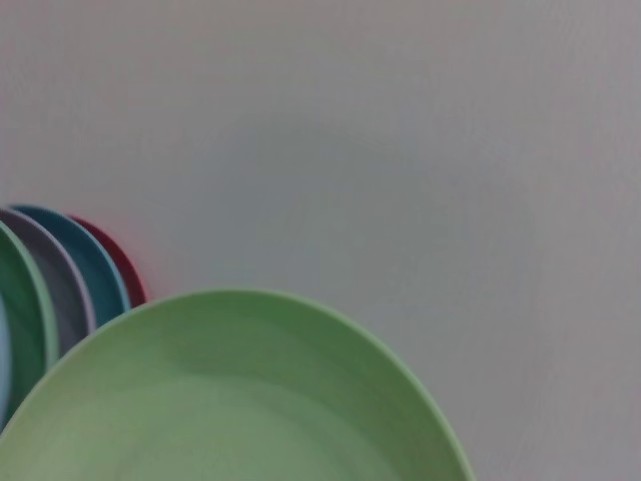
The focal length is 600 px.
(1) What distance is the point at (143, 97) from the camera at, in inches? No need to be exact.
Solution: Close to 19 inches.
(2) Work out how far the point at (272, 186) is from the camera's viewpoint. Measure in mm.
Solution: It's roughly 437 millimeters from the lens.
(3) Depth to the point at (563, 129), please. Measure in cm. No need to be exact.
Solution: It's roughly 39 centimeters from the lens.
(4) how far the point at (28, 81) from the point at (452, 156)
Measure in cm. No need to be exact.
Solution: I get 35 centimeters.
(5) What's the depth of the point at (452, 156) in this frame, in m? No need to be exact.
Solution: Its depth is about 0.40 meters.
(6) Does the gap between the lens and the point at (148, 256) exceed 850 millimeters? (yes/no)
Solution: no
